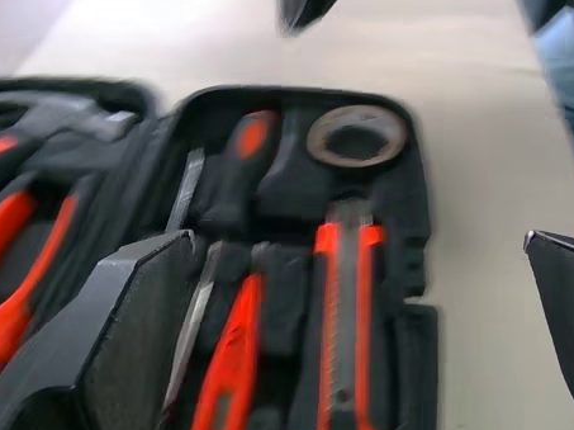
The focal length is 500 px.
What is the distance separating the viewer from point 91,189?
10.03 inches

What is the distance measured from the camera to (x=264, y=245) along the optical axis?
0.23 meters

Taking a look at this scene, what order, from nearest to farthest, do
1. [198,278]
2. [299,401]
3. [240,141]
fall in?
1. [299,401]
2. [198,278]
3. [240,141]

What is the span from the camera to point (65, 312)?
0.07 meters

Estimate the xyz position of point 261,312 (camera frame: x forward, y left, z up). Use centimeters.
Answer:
(20.9, 1.0, -4.0)

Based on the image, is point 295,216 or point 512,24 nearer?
point 295,216

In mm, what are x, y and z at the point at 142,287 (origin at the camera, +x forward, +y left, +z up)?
(77, 22, -11)

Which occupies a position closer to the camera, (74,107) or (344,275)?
(344,275)

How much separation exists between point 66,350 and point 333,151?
0.22m

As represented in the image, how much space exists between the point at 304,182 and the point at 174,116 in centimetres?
9.0

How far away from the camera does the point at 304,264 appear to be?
0.731 feet

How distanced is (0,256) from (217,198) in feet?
0.34

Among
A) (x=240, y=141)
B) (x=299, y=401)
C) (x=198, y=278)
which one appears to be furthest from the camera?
(x=240, y=141)

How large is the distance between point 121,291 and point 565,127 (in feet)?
1.04

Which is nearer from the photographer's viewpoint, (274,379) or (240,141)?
(274,379)

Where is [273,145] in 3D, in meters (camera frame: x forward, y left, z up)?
(0.275, 0.007, 0.038)

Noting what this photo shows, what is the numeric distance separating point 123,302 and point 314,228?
18.0cm

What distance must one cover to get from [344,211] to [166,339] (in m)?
0.17

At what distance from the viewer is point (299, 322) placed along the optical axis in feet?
0.68

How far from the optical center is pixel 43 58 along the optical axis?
1.315 feet

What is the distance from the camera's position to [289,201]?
24.9cm

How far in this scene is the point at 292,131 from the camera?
0.28 metres

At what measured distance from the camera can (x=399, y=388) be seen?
7.14 inches
